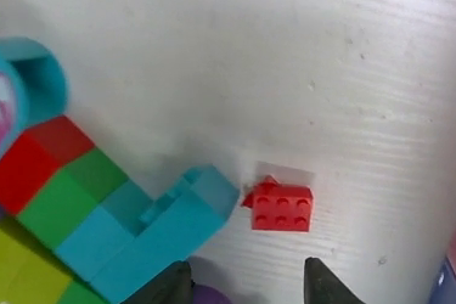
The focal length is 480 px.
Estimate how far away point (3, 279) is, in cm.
20.0
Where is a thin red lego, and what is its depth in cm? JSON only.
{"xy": [281, 207], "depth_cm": 19.1}
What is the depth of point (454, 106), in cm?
18.3
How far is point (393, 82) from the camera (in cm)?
18.2
